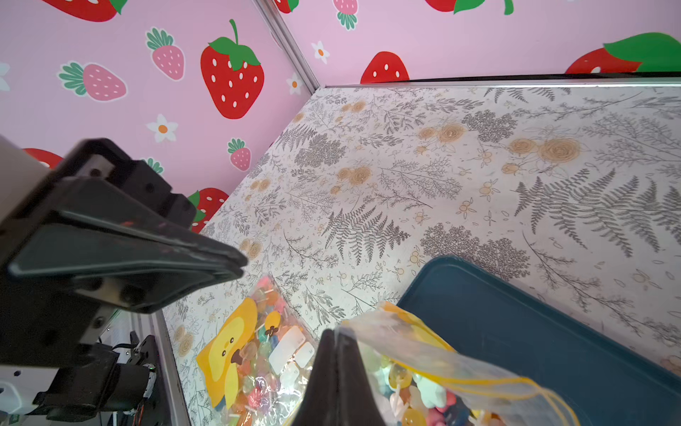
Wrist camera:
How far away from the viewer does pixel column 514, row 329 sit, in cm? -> About 23.7 cm
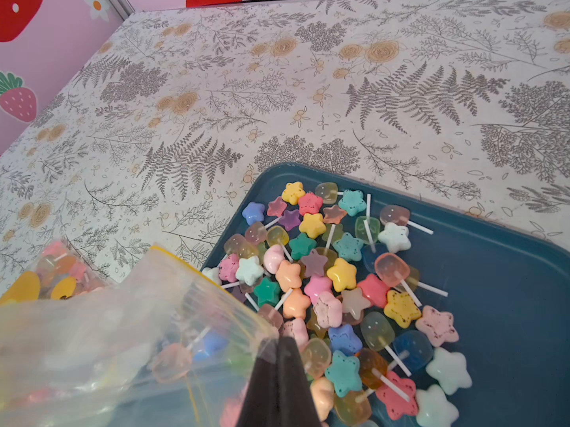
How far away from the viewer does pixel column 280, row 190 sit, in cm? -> About 28.0 cm
